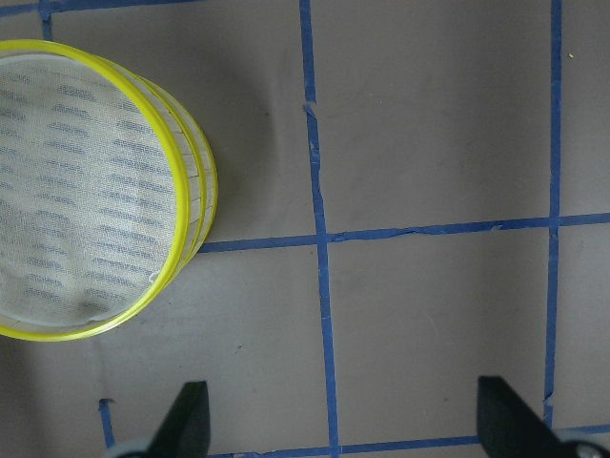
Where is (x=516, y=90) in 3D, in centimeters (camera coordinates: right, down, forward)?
(20.2, -13.4, 42.7)

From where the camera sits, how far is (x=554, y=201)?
1.463ft

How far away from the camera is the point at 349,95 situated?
42.7 cm

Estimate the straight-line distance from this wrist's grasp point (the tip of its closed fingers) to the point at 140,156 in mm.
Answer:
262

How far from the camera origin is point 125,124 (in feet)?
1.127

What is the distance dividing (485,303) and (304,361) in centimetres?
20.0

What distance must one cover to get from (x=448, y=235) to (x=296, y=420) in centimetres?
25.7

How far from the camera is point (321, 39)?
1.369 ft

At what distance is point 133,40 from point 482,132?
1.131ft

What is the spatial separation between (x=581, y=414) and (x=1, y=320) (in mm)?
576

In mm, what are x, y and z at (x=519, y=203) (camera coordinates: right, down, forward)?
(214, -26, 446)

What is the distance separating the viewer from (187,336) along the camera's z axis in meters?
0.467

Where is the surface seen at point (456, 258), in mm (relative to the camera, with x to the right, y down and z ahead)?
(153, 30, 455)

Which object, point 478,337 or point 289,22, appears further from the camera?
point 478,337

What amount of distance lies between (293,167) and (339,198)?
0.184 feet

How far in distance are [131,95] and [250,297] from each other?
0.233 metres

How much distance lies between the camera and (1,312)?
0.351m

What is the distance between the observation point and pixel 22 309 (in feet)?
1.181

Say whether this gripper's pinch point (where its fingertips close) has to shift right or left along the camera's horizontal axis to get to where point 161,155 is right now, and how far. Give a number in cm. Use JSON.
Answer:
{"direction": "left", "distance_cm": 12.5}

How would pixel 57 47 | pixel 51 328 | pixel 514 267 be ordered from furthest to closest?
1. pixel 514 267
2. pixel 51 328
3. pixel 57 47

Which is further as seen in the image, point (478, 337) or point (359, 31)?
point (478, 337)

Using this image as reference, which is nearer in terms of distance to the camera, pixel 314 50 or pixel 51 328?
pixel 51 328

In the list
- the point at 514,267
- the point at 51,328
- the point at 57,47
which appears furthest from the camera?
the point at 514,267

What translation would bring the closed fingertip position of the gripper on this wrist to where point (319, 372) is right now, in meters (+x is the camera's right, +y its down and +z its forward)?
(0.002, 0.096, 0.315)

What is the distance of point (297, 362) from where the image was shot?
1.551 feet

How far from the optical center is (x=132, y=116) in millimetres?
343

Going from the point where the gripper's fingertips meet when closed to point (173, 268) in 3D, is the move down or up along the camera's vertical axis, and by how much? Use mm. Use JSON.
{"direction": "up", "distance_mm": 28}
